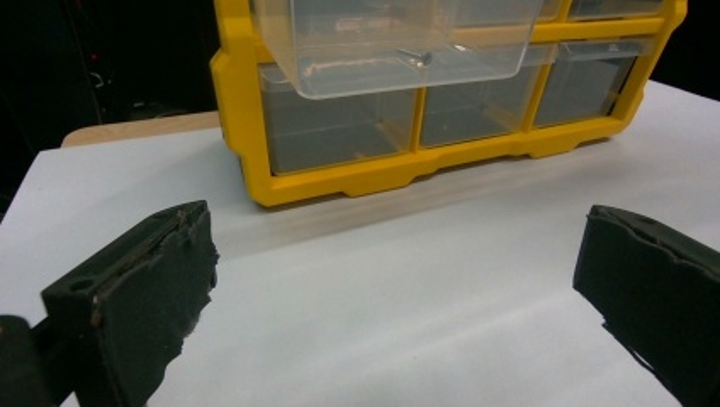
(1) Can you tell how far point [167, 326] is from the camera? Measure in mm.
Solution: 71 millimeters.
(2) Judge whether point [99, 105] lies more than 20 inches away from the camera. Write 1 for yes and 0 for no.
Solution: 1
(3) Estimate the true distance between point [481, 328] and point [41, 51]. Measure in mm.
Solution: 1380 millimeters.
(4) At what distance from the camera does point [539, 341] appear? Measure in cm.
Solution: 19.6 centimeters.
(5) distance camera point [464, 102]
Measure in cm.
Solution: 30.3 centimeters.
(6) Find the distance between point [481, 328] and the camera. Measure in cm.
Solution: 20.2 centimeters.
